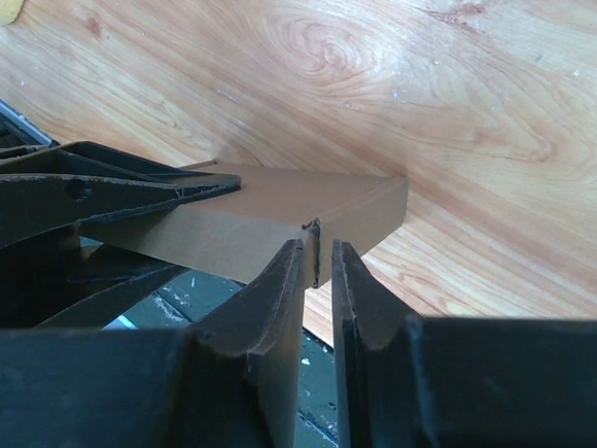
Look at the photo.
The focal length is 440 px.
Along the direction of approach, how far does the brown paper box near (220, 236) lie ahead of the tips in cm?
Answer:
1.6 cm
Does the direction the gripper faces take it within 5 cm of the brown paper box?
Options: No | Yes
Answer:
Yes
